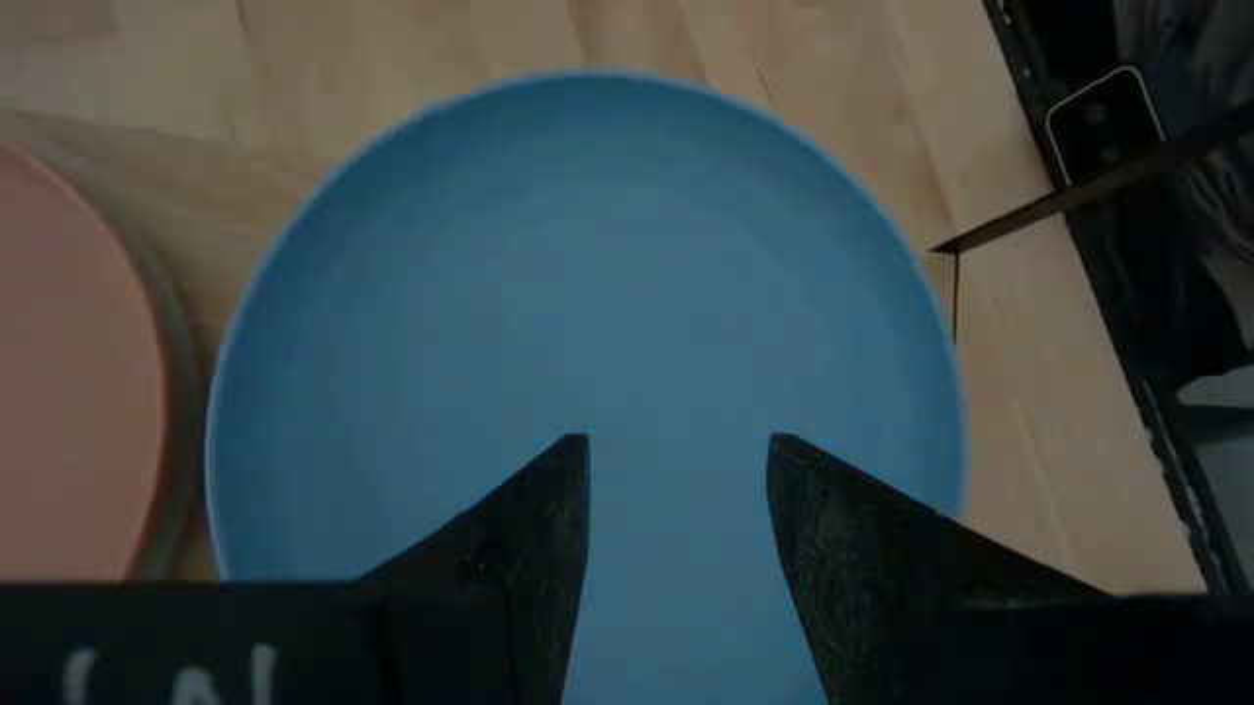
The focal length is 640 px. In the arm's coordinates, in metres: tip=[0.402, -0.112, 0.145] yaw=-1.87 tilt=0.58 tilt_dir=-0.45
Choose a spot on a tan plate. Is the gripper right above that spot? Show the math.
Tan plate: at (98, 369)
Spot straight below the gripper: (633, 483)
Gap right in the picture ≈ -0.161 m
Gap up in the picture ≈ 0.032 m
Picture right, in the arm's axes = (cos(yaw), sin(yaw)) = (cos(-1.87), sin(-1.87)) = (-0.295, -0.956)
Picture up, in the arm's axes = (-sin(yaw), cos(yaw)) = (0.956, -0.295)
Move = gap right × picture right + gap up × picture up = -0.161 × (-0.295, -0.956) + 0.032 × (0.956, -0.295) = (0.078, 0.144) m
Goal = tip + move = (0.402, -0.112) + (0.078, 0.144) = (0.480, 0.032) m
Distance to move = √(0.078² + 0.144²) = 0.164 m
Lined up (within 0.02 m)? 0.164 ≥ 0.02, so no
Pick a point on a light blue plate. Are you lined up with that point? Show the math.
Light blue plate: at (594, 261)
Spot straight below the gripper: (633, 483)
Gap right in the picture ≈ -0.015 m
Gap up in the picture ≈ 0.071 m
Picture right, in the arm's axes = (cos(yaw), sin(yaw)) = (cos(-1.87), sin(-1.87)) = (-0.295, -0.956)
Picture up, in the arm's axes = (-sin(yaw), cos(yaw)) = (0.956, -0.295)
Move = gap right × picture right + gap up × picture up = -0.015 × (-0.295, -0.956) + 0.071 × (0.956, -0.295) = (0.072, -0.007) m
Goal = tip + move = (0.402, -0.112) + (0.072, -0.007) = (0.474, -0.119) m
Distance to move = √(0.072² + (-0.007)²) = 0.072 m
Lined up (within 0.02 m)? 0.072 ≥ 0.02, so no
